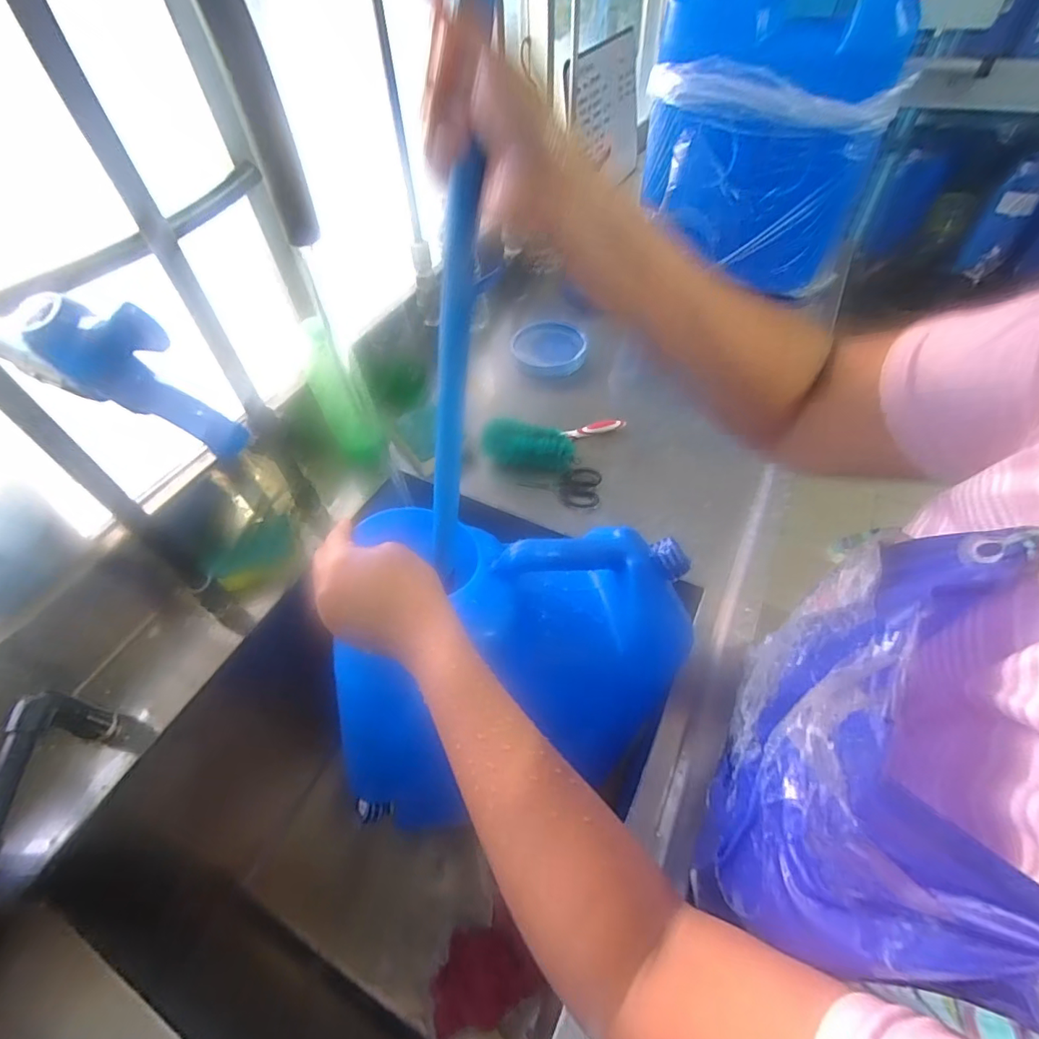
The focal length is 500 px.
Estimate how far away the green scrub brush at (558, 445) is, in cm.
66.0
